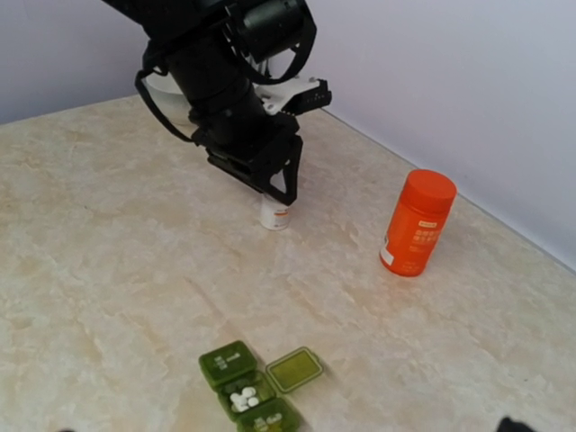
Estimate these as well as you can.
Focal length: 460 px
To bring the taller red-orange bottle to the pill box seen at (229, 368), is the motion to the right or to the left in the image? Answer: left
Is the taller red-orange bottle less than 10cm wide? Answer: yes
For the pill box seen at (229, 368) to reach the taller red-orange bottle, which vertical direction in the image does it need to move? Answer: up
